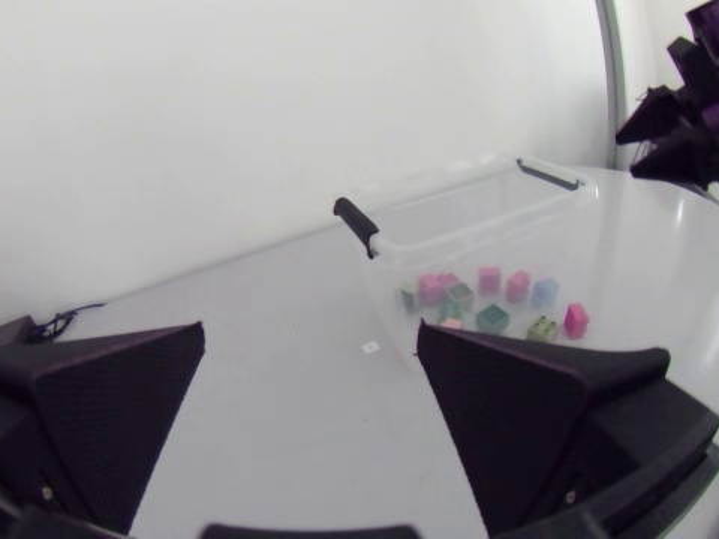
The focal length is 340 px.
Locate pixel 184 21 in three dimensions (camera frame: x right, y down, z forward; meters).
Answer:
(-0.304, -0.455, 0.437)

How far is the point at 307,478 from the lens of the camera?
0.278 meters

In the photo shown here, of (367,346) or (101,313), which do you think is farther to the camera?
(101,313)

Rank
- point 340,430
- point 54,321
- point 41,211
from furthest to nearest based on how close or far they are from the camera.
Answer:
point 54,321 > point 41,211 > point 340,430

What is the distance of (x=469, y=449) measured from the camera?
7.8 cm

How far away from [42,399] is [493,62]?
1.005 m

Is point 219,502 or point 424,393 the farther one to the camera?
point 424,393

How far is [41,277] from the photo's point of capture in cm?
50.6

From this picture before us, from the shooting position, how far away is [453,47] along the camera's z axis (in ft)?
2.227

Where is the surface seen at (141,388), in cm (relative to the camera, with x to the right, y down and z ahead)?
(-4.9, 2.9, 6.3)

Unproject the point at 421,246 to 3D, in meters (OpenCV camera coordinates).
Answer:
(0.049, -0.018, 0.263)

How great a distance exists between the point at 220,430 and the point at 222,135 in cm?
51.5

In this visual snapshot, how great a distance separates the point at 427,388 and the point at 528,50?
98.2 cm

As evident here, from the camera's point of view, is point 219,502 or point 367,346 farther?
point 367,346

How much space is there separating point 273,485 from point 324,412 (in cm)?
10.0

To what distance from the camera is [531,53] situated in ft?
2.558

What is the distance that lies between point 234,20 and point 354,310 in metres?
0.566

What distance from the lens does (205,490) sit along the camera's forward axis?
0.864 ft

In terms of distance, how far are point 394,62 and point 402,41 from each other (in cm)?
5.6

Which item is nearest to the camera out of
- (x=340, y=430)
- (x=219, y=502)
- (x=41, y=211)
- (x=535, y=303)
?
(x=219, y=502)

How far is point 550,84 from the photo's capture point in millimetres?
862

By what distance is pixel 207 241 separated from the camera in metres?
0.653

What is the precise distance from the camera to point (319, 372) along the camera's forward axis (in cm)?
39.8
